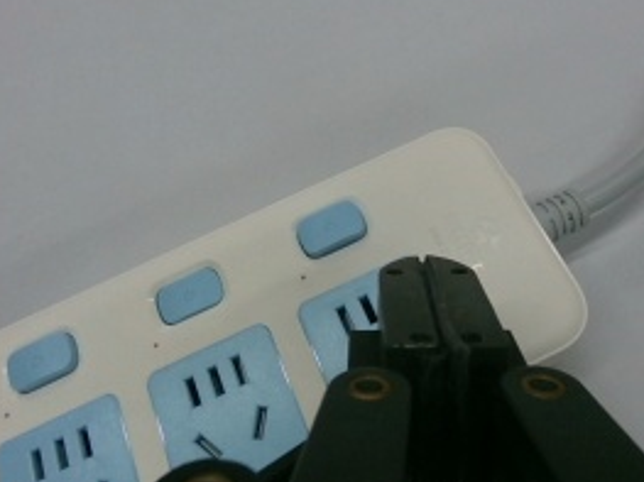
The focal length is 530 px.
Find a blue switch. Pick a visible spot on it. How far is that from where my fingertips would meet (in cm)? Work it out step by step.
Where the fingertips would meet: at (425, 299), depth ≈ 11.4 cm
Blue switch: at (42, 360), depth ≈ 13.8 cm
Ahead = object depth - fingertip depth = 13.8 - 11.4 = 2.4 cm
Right of the fingertips ≈ -9.8 cm
Down from the fingertips ≈ 1.8 cm
Total distance = sqrt(ahead^2 + right^2 + down^2) = sqrt(2.4^2 + (-9.8)^2 + 1.8^2) = 10.2 cm
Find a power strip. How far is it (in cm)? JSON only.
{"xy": [167, 370], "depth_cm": 13.5}
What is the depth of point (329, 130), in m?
0.192
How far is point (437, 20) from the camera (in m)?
0.204
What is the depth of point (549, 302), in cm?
13.1
